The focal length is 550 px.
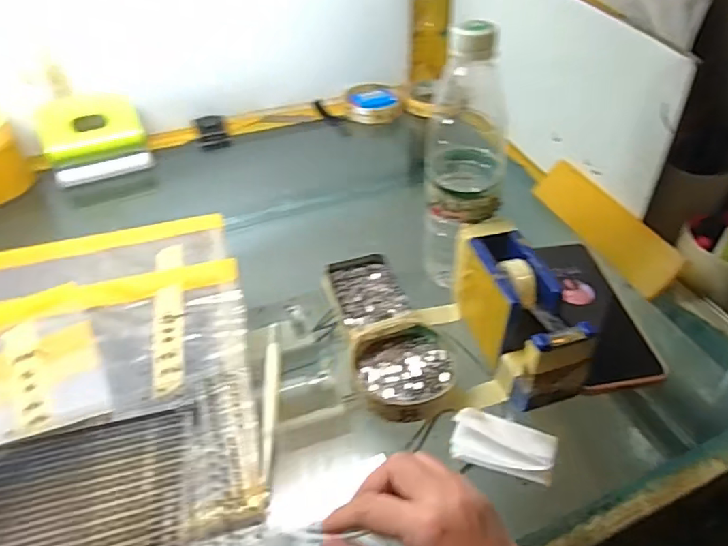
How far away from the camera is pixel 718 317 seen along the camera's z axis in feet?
1.547

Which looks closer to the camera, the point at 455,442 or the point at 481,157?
the point at 455,442

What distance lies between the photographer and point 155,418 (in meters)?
0.411

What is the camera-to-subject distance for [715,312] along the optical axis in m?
0.475

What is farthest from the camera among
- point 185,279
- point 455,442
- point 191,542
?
point 185,279

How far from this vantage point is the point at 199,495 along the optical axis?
1.190 feet

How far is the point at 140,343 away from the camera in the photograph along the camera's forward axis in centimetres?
46.8

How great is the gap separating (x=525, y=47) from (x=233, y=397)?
19.98 inches

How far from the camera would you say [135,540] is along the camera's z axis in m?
0.345

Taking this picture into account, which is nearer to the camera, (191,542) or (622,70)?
(191,542)

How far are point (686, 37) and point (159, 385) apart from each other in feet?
1.838

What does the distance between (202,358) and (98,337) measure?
0.300 ft

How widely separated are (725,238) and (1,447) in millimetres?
594

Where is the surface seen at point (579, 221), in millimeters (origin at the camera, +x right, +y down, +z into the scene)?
(230, -55, 558)

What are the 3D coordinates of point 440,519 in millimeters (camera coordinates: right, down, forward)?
(41, 127, 287)

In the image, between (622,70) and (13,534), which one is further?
(622,70)

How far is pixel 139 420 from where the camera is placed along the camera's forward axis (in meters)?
0.411

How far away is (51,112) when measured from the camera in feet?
2.095

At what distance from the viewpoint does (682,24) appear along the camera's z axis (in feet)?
1.607

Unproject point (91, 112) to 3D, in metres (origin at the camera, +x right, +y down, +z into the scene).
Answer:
(-0.310, -0.186, 0.652)

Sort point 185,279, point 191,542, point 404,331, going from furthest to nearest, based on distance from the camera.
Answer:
point 185,279, point 404,331, point 191,542

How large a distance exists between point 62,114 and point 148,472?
1.482 feet

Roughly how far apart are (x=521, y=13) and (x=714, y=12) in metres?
0.203
